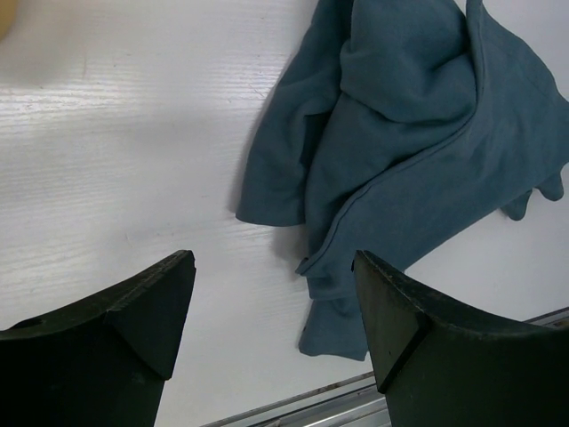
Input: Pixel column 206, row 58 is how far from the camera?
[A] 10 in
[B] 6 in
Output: [A]
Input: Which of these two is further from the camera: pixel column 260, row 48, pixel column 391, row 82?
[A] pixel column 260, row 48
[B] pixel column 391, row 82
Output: [A]
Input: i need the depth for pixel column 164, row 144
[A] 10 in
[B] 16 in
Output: [A]
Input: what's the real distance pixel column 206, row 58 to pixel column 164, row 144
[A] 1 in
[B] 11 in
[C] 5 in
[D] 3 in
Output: [D]
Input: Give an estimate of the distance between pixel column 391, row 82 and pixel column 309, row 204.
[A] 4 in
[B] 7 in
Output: [A]
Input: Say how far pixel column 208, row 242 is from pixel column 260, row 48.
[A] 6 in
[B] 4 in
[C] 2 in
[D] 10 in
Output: [A]
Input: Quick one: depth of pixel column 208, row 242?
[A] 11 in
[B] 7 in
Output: [A]
